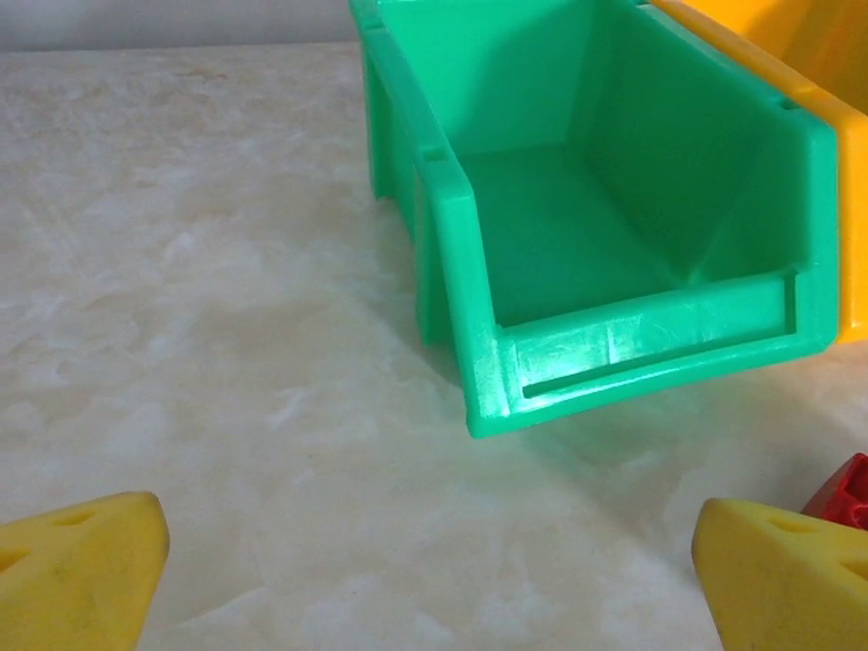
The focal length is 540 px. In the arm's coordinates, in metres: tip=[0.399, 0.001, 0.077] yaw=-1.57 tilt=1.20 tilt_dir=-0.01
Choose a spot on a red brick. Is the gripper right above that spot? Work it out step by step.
Red brick: pixel (848, 491)
Spot straight below the gripper: (421, 622)
Offset right in the picture ≈ 0.117 m
Offset up in the picture ≈ 0.028 m
Picture right, in the arm's axes = (cos(yaw), sin(yaw)) = (cos(-1.57), sin(-1.57)) = (0.001, -1.000)
Picture up, in the arm's axes = (-sin(yaw), cos(yaw)) = (1.000, 0.001)
Move = offset right × picture right + offset up × picture up = 0.117 × (0.001, -1.000) + 0.028 × (1.000, 0.001) = (0.028, -0.117) m
Goal = tip + move = (0.399, 0.001) + (0.028, -0.117) = (0.427, -0.116) m
Distance to move = √(0.028² + (-0.117)²) = 0.120 m
Lined up (within 0.02 m)? 0.120 ≥ 0.02, so no
